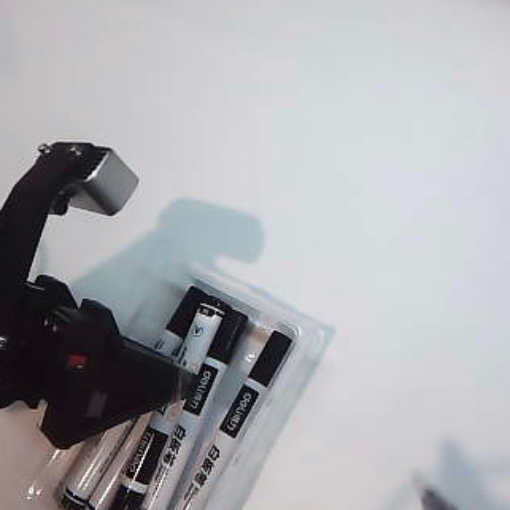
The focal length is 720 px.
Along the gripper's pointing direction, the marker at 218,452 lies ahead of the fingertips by 21 centimetres.
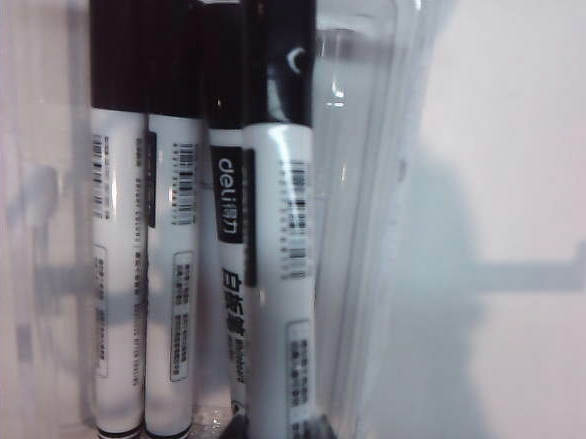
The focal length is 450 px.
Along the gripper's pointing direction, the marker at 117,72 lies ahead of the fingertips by 7 centimetres.
